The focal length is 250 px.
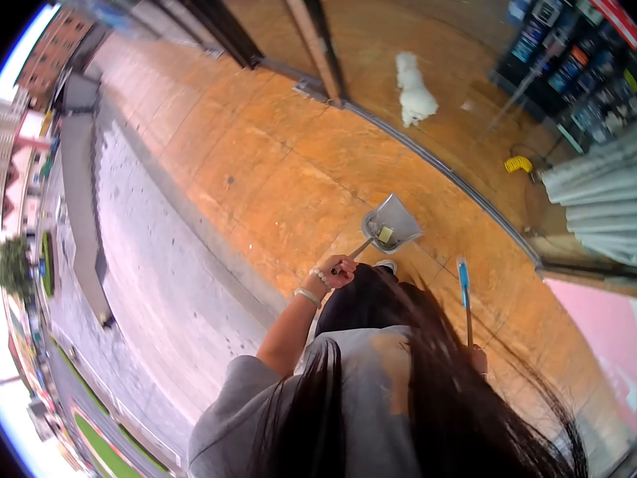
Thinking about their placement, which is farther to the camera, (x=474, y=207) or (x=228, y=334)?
(x=228, y=334)

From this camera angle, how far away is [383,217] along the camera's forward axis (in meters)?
1.239

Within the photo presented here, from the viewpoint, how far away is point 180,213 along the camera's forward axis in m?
1.862

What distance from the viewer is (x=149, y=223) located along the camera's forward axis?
233.3 centimetres

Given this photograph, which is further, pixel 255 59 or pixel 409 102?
pixel 255 59

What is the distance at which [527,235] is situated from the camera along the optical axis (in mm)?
1088

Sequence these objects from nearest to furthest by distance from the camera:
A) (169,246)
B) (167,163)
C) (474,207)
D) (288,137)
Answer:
(474,207) → (288,137) → (167,163) → (169,246)

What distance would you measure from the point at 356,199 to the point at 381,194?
15.2cm

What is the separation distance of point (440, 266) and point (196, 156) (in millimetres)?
1945

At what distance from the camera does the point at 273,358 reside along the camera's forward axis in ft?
1.300

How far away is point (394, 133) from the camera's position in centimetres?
138.3

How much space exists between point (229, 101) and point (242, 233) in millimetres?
1121

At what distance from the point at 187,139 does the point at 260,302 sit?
1.541m

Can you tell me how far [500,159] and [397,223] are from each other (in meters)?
0.866

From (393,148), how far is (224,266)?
140.7 centimetres

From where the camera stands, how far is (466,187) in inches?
49.82

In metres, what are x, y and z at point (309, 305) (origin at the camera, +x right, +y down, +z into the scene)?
(-0.020, 0.139, 0.497)

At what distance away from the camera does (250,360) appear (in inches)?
10.46

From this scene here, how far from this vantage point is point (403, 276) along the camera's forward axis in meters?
1.302

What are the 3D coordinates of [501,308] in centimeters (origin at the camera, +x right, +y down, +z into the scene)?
(116.2, 44.1, 119.7)

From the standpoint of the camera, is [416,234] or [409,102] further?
[416,234]

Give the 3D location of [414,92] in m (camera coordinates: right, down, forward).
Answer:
(0.480, -0.770, 1.036)

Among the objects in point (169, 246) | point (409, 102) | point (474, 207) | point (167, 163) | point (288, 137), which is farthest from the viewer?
point (169, 246)
